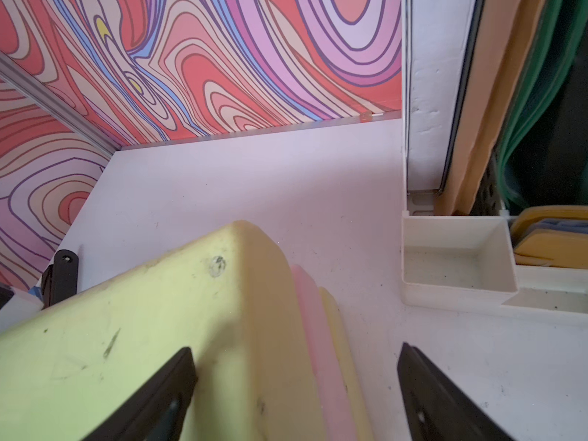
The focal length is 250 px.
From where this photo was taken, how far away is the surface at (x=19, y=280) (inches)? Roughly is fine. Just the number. 24
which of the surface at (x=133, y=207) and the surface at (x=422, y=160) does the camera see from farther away surface at (x=133, y=207)
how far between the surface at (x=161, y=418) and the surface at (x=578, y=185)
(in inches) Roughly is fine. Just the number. 11
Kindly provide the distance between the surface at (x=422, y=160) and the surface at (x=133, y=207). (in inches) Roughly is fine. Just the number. 24
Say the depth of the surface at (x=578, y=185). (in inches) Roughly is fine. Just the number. 7
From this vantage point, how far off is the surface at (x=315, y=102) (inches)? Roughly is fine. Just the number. 18
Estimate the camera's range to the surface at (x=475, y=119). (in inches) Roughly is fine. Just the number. 6
